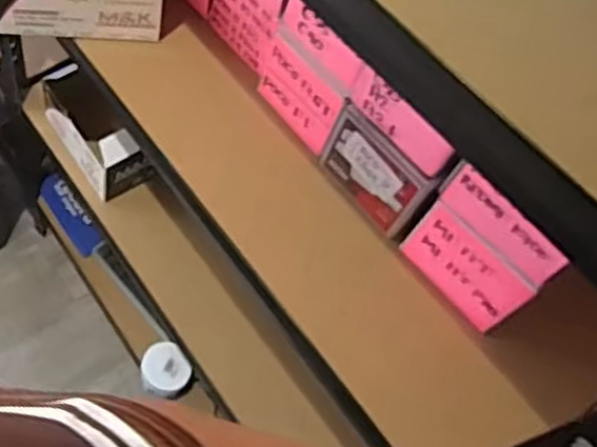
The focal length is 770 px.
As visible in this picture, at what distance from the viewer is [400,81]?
421mm

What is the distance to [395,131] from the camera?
0.657 m

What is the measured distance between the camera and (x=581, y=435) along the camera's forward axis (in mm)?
456

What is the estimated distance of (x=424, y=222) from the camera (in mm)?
687

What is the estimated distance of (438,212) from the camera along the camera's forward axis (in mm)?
663

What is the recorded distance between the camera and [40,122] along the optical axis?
1106 mm

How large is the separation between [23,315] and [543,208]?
1.284 metres

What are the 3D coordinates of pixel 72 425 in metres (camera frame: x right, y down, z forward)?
(-0.074, 0.067, 0.250)

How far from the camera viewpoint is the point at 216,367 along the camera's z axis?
1091 mm

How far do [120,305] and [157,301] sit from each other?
0.248m

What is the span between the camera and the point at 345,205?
756mm

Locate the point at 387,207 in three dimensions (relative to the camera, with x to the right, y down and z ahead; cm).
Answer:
(7.1, -1.6, 71.4)

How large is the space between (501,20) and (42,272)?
1183 millimetres

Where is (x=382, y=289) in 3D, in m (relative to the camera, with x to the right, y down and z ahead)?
(0.067, 0.056, 0.736)

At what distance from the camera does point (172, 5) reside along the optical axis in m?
0.791
